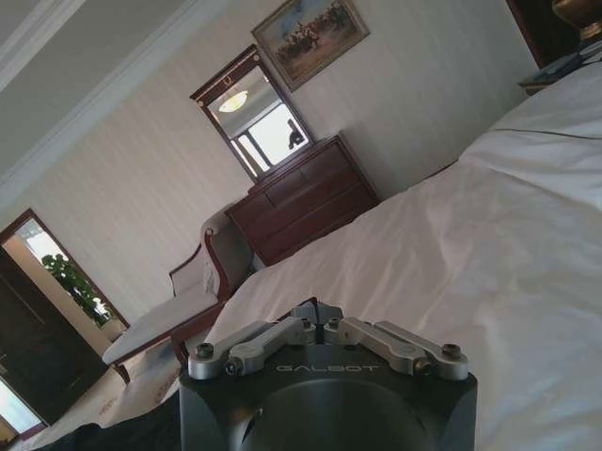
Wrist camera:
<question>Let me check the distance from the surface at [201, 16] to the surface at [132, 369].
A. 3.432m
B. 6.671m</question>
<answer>A.</answer>
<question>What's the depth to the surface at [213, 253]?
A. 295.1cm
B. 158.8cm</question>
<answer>A.</answer>
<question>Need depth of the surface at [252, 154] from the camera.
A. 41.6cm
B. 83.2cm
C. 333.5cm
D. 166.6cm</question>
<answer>C.</answer>
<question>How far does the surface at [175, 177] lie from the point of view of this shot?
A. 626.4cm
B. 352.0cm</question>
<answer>B.</answer>
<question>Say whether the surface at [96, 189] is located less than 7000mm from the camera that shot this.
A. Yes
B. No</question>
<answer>A.</answer>
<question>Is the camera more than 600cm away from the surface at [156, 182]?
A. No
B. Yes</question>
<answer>A.</answer>
